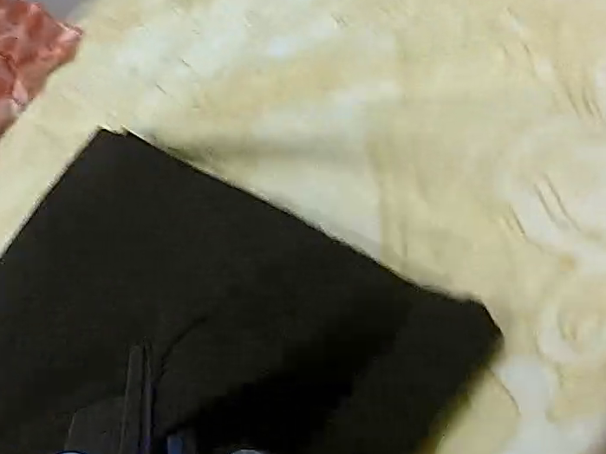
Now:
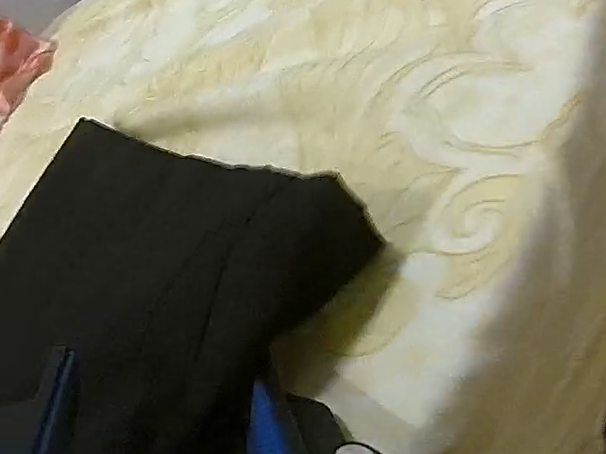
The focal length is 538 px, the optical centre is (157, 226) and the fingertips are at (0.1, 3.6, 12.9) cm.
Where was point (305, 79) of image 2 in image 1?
[393, 120]
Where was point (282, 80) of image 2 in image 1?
[364, 116]
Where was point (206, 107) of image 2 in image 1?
[268, 135]
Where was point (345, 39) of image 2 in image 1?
[437, 77]
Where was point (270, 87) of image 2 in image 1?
[349, 123]
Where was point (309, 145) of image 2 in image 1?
[396, 200]
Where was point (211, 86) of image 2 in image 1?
[272, 108]
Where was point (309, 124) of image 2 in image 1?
[398, 175]
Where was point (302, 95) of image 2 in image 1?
[389, 140]
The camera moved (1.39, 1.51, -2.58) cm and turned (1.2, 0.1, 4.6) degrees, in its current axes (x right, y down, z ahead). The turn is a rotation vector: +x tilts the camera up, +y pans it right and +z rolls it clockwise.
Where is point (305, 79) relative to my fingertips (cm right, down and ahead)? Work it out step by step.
In image 1: (393, 120)
Lens distortion: too large to triangulate
Estimated depth ≈ 15.0 cm
Right of the camera ≈ 4.4 cm
Down from the camera ≈ -4.3 cm
From the fingertips = (right, down, depth) - fingertips = (4.4, -4.3, 15.0) - (0.1, 3.6, 12.9) = (4.3, -7.9, 2.1) cm
Between the fingers? no
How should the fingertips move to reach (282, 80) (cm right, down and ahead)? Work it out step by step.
In image 1: (364, 116)
Lens distortion: too large to triangulate
Estimated depth ≈ 15.7 cm
Right of the camera ≈ 3.8 cm
Down from the camera ≈ -4.5 cm
From the fingertips = (right, down, depth) - fingertips = (3.8, -4.5, 15.7) - (0.1, 3.6, 12.9) = (3.7, -8.1, 2.8) cm
Between the fingers? no
